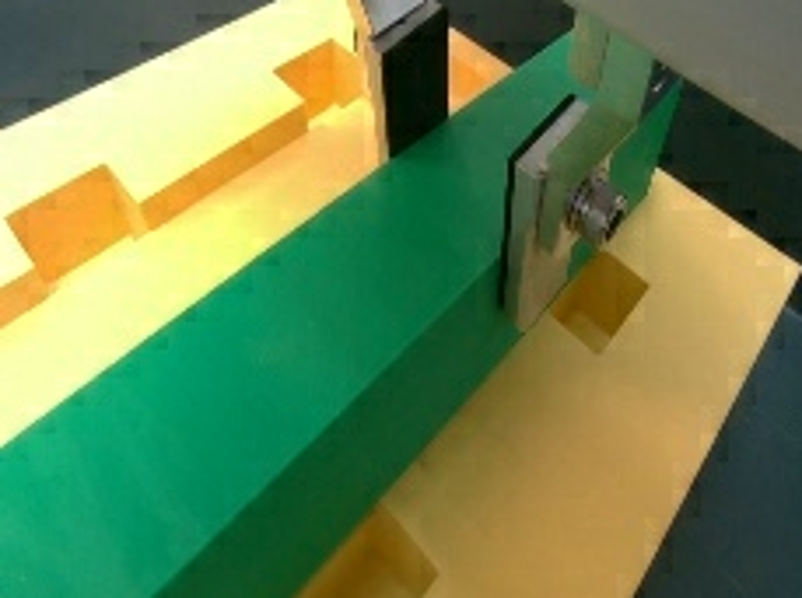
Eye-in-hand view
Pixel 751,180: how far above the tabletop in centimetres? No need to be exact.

Roughly 3 centimeters.

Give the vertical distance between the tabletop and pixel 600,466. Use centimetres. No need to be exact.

Roughly 5 centimeters.

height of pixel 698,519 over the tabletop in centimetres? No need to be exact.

Roughly 0 centimeters.

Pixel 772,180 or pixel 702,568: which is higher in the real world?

Pixel 772,180.

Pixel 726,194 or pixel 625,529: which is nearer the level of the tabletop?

Pixel 726,194.

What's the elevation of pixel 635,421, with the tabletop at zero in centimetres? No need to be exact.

Roughly 5 centimeters.

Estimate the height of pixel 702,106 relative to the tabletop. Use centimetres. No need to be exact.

Roughly 4 centimeters.

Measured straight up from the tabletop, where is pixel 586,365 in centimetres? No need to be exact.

Roughly 5 centimeters.

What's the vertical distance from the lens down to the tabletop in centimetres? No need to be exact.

Roughly 17 centimeters.

